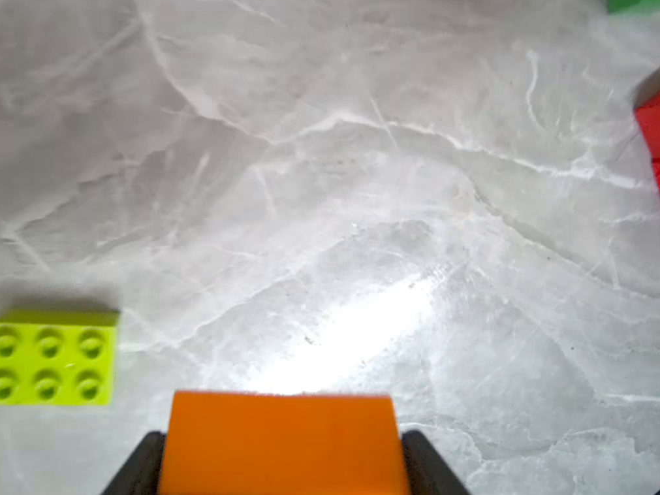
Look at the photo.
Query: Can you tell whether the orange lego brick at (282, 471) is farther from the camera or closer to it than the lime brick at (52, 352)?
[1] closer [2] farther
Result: [1] closer
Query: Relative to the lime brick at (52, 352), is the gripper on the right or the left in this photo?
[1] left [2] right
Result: [2] right
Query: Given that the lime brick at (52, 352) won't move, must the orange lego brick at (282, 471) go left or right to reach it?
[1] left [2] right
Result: [1] left
